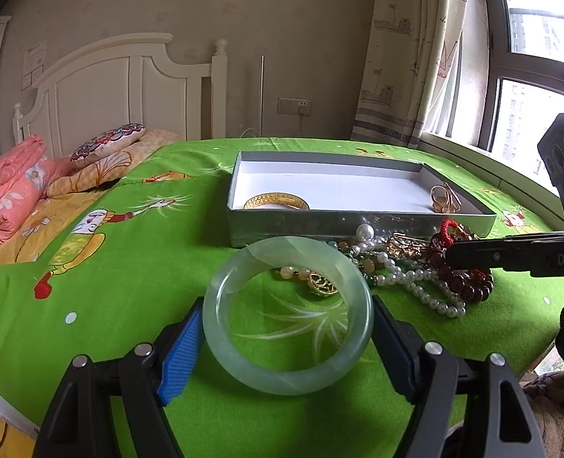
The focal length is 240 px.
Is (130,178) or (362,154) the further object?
(362,154)

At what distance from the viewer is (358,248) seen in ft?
0.568

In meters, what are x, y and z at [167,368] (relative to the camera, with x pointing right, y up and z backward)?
(-0.037, -0.044, -0.063)

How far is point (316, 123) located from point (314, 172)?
93.9 cm

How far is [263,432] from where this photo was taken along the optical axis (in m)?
0.075

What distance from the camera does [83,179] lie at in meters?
0.702

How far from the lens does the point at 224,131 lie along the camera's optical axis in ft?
3.714

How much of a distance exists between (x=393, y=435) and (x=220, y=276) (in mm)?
108

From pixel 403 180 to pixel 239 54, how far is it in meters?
1.044

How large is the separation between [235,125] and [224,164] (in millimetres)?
890

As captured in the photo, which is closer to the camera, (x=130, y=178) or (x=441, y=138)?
(x=130, y=178)

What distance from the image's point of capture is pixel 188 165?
35.4 centimetres

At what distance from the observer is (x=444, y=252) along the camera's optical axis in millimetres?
159

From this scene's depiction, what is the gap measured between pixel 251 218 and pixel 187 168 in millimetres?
232

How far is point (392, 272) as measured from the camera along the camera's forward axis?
16.0cm

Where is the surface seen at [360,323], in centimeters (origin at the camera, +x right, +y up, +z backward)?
(3.2, -3.9, -9.2)

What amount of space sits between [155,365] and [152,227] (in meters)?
0.168

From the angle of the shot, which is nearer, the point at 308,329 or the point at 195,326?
the point at 195,326

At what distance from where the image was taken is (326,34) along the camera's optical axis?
88.9 centimetres

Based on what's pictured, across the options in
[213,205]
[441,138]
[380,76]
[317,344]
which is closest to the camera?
[317,344]

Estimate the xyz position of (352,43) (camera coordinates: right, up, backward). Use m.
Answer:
(0.337, 0.912, -0.907)

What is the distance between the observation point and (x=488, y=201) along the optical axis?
12.84 inches

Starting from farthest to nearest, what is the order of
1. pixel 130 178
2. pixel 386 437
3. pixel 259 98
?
pixel 259 98 → pixel 130 178 → pixel 386 437
